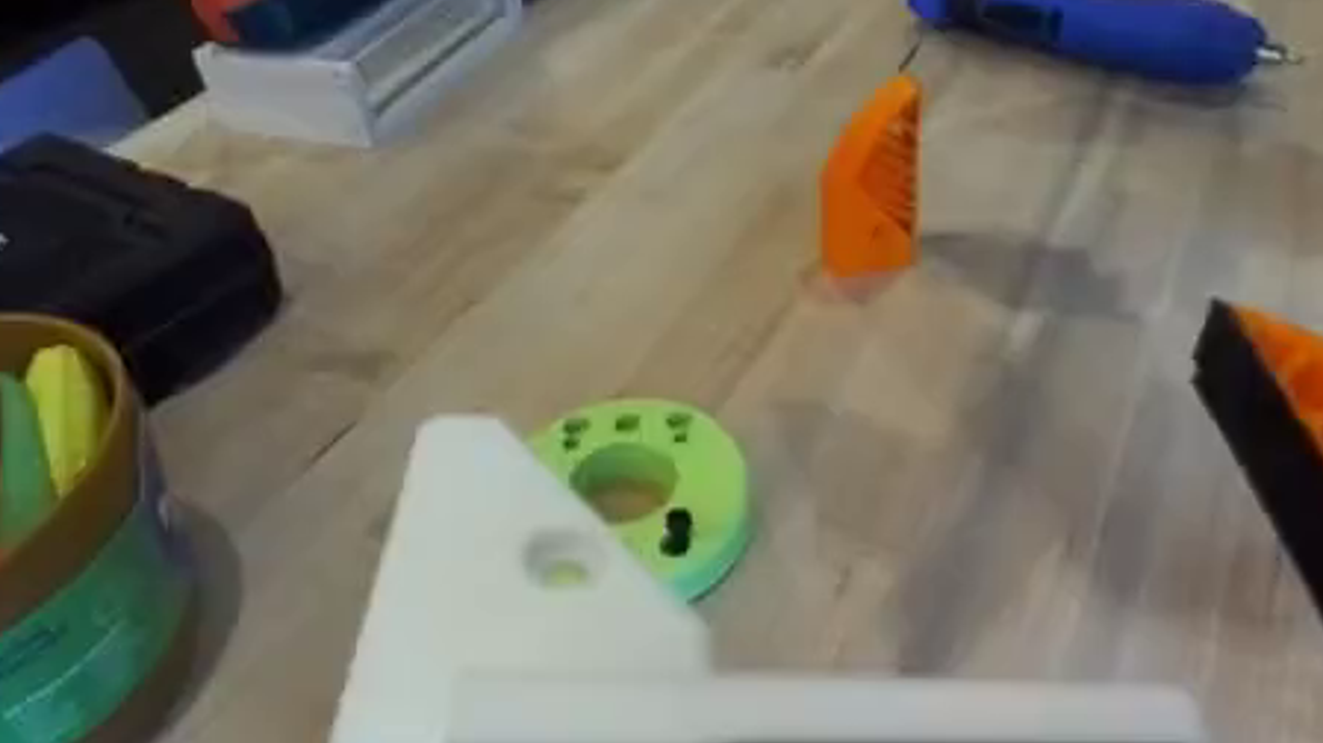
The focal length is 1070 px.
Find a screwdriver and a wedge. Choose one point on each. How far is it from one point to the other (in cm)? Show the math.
Screwdriver: pixel (1091, 19), depth ≈ 60.1 cm
Wedge: pixel (873, 178), depth ≈ 45.8 cm
Offset across the image ≈ 17.9 cm
Depth offset = 60.1 - 45.8 = 14.3 cm
Total distance = √(offset across the image² + depth offset²) = √(17.9² + 14.3²) = 22.9 cm
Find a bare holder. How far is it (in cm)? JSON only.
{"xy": [705, 479], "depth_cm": 37.1}
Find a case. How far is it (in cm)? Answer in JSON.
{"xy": [19, 260], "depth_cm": 44.3}
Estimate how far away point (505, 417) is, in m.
0.432
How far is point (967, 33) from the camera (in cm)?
67.5
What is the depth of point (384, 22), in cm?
64.4
